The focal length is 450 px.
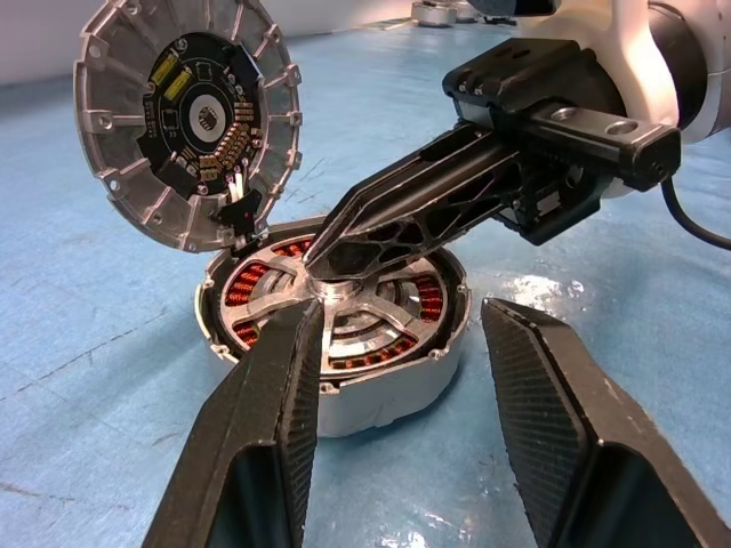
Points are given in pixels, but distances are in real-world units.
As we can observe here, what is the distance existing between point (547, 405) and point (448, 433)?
79 millimetres

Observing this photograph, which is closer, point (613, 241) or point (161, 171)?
point (161, 171)

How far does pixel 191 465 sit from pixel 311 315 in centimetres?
4.8

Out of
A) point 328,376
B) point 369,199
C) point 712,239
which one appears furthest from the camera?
point 712,239

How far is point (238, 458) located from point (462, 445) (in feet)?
0.320

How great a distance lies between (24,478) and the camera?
0.129m

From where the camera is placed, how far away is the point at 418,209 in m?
0.137

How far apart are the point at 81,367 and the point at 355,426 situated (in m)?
0.106

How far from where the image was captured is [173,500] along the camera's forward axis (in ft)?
0.186

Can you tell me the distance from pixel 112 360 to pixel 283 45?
0.136 metres

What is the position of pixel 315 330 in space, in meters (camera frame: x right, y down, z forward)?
(-0.012, 0.013, 0.108)

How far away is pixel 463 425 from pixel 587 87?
4.46 inches

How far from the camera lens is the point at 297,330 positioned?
3.47 inches

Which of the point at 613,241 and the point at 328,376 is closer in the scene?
the point at 328,376

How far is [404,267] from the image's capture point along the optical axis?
0.164 meters

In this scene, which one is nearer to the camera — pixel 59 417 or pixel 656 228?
pixel 59 417

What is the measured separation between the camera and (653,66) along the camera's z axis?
13.2cm

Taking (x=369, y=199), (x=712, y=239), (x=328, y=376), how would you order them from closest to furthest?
(x=328, y=376) < (x=369, y=199) < (x=712, y=239)

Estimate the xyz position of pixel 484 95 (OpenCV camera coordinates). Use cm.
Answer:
(3.6, -5.5, 13.6)

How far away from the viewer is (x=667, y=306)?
0.656 feet

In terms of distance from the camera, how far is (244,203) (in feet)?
0.559

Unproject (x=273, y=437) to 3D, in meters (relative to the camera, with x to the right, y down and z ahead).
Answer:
(-0.013, 0.022, 0.063)

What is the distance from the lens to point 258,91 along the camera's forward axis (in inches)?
6.66
